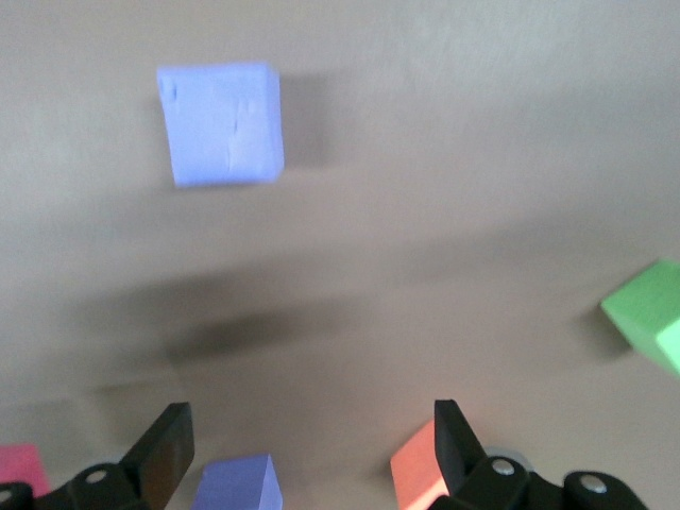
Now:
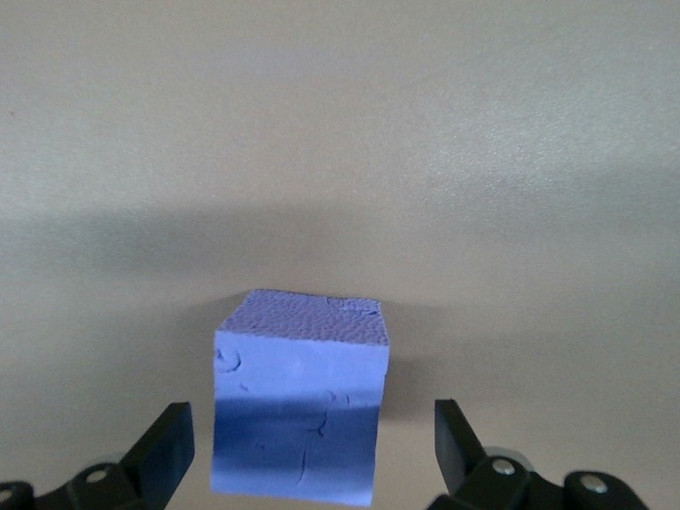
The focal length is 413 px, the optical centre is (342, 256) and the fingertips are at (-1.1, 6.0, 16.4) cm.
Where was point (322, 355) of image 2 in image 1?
[225, 82]
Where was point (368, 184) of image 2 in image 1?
out of view
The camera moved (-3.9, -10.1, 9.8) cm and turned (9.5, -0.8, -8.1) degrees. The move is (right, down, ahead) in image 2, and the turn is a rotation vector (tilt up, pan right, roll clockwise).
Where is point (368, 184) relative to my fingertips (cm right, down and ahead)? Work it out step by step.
Match in image 1: out of view, so can't triangulate
Depth by eye: about 18.5 cm
Right of the camera = (x - centre x) * depth / focal length = (368 - 342) * 18.5 / 413 = 1.2 cm
Down from the camera = (y - centre y) * depth / focal length = (184 - 256) * 18.5 / 413 = -3.2 cm
From the fingertips = (right, down, depth) - fingertips = (1.2, -3.2, 18.5) - (-1.1, 6.0, 16.4) = (2.3, -9.2, 2.1) cm
Between the fingers? no
